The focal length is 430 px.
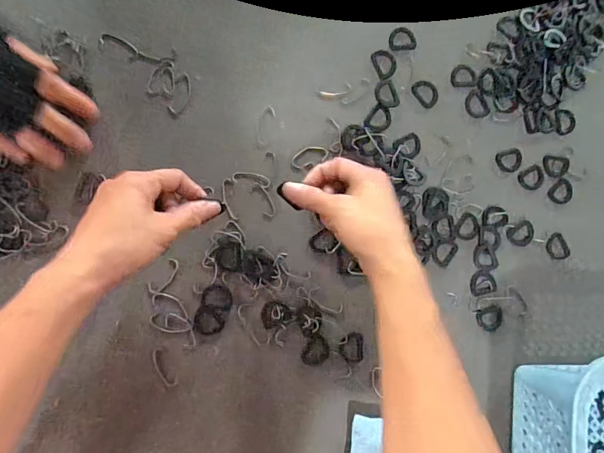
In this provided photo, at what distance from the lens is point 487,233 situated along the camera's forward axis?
1.489 ft

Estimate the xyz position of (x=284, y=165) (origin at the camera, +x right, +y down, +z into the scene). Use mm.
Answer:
(-17, -60, 420)

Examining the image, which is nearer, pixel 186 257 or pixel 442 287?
pixel 186 257

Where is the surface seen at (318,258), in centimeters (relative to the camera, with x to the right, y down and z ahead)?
(1.7, 3.1, 42.1)

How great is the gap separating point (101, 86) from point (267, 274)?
9.16 inches

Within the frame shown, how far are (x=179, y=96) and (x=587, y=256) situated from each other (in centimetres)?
46.5

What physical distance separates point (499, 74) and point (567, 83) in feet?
0.278

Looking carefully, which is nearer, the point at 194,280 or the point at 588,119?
the point at 194,280

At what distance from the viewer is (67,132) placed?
0.370 m

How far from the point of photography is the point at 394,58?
44.5 cm

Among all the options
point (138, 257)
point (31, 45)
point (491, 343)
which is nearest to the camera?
point (138, 257)

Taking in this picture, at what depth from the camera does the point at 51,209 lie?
0.379 metres

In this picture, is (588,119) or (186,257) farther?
(588,119)

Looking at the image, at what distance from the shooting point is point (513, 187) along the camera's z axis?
46.0cm

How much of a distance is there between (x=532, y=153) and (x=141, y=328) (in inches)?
17.34

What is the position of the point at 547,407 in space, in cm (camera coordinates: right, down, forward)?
(21.9, 16.2, 38.2)

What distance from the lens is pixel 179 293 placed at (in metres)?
0.397

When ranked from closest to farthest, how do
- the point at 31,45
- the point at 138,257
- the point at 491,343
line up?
the point at 138,257 < the point at 31,45 < the point at 491,343

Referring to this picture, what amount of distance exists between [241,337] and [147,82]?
25.7 centimetres

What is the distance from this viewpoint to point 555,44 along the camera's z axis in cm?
46.7

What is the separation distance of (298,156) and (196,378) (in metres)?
0.232

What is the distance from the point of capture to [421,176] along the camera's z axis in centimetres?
44.0

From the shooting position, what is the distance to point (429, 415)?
256mm
